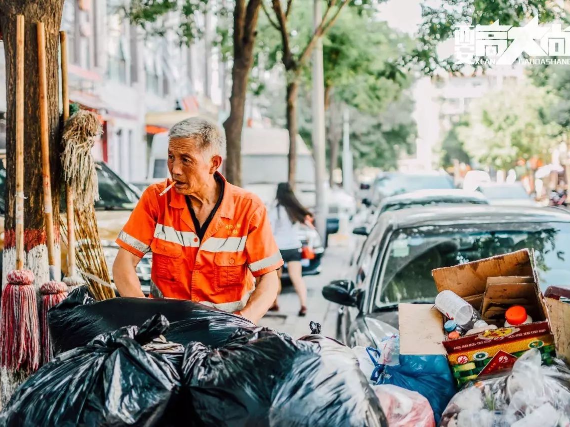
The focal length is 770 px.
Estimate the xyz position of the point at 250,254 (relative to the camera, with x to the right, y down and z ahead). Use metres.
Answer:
(-0.15, 0.18, 3.42)

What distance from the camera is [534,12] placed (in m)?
7.86

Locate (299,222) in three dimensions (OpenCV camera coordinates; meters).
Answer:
(0.19, 0.12, 10.28)

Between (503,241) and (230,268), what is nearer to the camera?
(230,268)

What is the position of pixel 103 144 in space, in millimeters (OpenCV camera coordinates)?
(-4944, -1866, 20795)

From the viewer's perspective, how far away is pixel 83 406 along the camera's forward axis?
83.0 inches

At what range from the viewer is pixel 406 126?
53.9m

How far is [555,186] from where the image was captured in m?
26.3

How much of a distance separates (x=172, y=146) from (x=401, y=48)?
1661cm

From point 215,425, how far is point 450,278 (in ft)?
4.61

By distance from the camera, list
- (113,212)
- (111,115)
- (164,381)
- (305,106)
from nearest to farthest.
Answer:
1. (164,381)
2. (113,212)
3. (111,115)
4. (305,106)

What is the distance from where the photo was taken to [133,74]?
77.9ft

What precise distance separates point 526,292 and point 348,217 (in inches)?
1031

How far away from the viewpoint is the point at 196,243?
3386 millimetres

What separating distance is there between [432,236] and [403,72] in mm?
8679

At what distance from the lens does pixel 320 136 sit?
1766cm

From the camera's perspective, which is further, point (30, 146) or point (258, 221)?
point (30, 146)

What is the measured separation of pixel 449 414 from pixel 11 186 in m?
2.70

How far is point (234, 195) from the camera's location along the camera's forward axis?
346 centimetres

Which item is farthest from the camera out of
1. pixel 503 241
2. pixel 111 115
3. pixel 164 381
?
pixel 111 115

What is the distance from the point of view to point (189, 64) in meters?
31.6

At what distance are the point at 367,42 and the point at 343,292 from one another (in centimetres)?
1565

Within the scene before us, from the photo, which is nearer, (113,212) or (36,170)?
(36,170)
